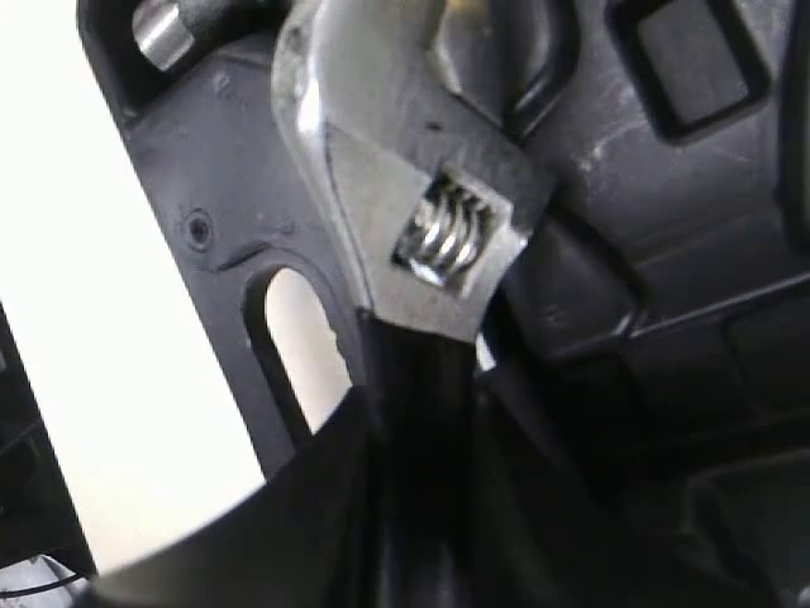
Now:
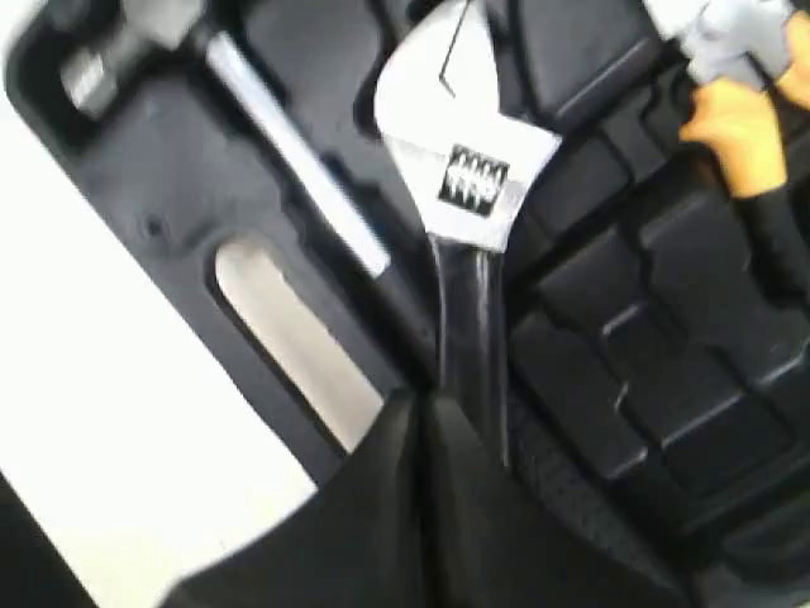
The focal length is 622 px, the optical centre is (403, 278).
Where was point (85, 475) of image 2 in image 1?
[113, 449]
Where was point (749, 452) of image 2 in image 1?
out of view
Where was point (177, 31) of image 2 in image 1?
out of view
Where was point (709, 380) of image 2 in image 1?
out of view
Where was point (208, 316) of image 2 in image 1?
[238, 355]
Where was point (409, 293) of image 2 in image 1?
hidden
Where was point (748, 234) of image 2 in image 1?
out of view
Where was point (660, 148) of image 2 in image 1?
out of view
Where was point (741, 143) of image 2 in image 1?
out of view
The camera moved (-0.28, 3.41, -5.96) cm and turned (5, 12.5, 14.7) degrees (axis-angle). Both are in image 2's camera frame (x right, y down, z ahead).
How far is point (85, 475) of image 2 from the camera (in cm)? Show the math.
In image 1: (113, 449)
Lens distortion: small
Without the rotation = (113, 449) rotated by (-5, -12.5, -14.7) degrees = (-14, 636)
Parallax in y = 636 - 475 = 161 px
Pixels from centre = 636 - 278 = 358 px
Depth = (focal length × move down - pixels from centre × move ahead) / parallax = (622 × 3.41 - 358 × (-5.96)) / 161 = (2121.02 - (-2133.68)) / 161 = 4254.7 / 161 = 26.4 cm
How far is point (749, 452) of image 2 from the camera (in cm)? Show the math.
In image 1: out of view, so can't triangulate
Depth by eye ≈ 18.7 cm
